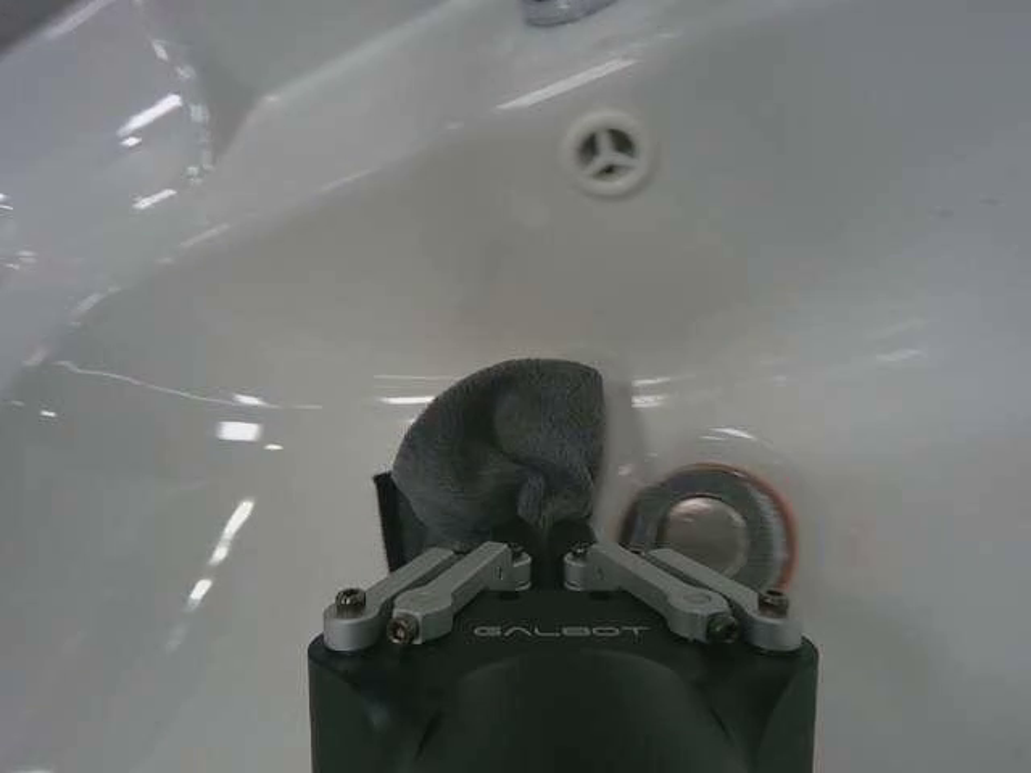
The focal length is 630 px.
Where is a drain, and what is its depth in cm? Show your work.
Location: (606, 148)
Opposite edges: (563, 153), (651, 153)
Span in pixels = 651 − 563 = 88 px
Actual span ≈ 2.9 cm
Distance = focal length × actual span / span in pixels = 630 × 2.9 / 88 = 20.8 cm
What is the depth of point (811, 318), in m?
0.218
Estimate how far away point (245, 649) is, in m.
0.282
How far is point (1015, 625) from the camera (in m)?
0.178
